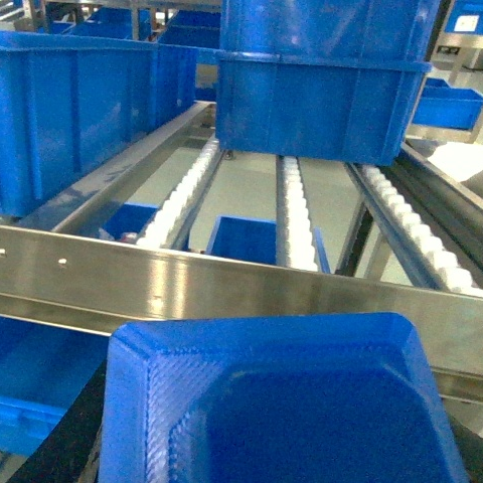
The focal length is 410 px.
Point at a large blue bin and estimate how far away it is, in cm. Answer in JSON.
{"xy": [5, 116], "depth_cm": 36.6}
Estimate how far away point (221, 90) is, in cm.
71.6
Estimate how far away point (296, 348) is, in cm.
6.8
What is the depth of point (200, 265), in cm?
32.7
